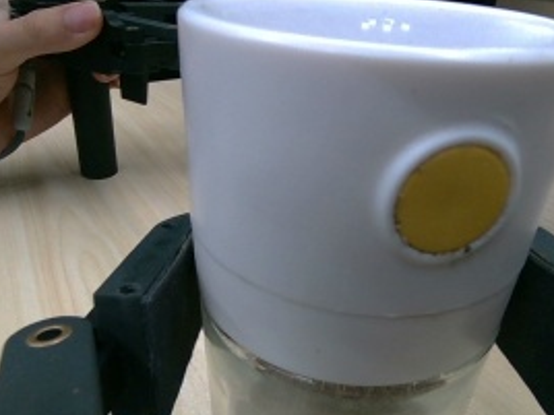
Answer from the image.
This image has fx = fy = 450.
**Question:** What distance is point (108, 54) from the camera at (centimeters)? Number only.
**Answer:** 28.0

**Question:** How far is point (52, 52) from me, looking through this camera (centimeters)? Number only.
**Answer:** 27.2

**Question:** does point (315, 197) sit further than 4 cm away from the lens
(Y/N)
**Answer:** Y

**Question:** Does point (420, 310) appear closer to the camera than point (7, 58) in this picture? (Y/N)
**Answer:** Y

